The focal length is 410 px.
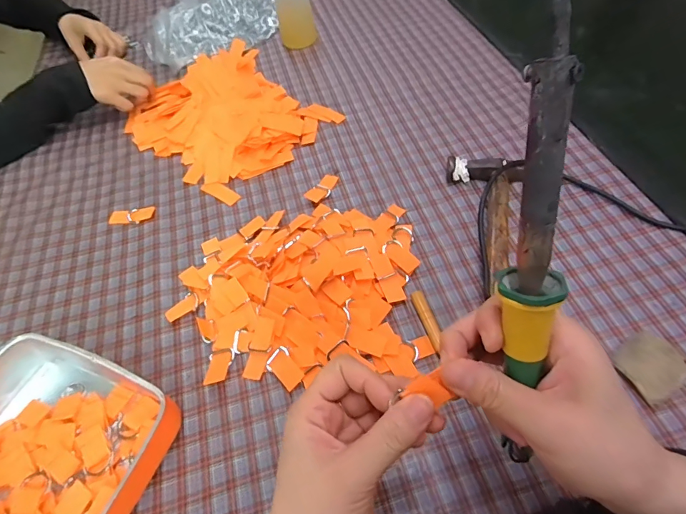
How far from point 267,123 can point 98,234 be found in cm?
26.6

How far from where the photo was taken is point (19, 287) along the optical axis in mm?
486

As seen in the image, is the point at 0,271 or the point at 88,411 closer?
the point at 88,411

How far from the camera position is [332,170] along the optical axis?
1.821 ft

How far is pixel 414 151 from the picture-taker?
0.562 meters

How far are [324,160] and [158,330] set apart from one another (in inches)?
11.86

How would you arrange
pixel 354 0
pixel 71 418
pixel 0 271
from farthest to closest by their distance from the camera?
pixel 354 0
pixel 0 271
pixel 71 418

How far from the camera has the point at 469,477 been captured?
0.327 meters

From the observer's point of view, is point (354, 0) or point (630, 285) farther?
point (354, 0)

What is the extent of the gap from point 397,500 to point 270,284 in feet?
0.737

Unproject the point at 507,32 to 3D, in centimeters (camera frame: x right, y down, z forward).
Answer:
(31.0, -42.3, 76.2)

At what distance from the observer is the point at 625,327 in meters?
0.386

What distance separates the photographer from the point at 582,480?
196 mm

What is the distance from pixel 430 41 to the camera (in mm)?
727

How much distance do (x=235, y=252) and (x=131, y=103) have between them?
0.351m

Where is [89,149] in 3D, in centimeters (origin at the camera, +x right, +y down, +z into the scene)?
(-37.8, -16.1, 61.8)

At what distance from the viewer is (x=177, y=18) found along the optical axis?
73.6 centimetres

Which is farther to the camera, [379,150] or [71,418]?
[379,150]

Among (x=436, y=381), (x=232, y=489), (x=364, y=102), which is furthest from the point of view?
(x=364, y=102)

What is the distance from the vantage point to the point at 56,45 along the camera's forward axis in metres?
0.804

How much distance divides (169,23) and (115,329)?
0.576 metres

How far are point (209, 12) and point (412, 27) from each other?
1.269 feet

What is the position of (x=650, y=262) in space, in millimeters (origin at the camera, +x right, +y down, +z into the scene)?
(323, 5, 422)
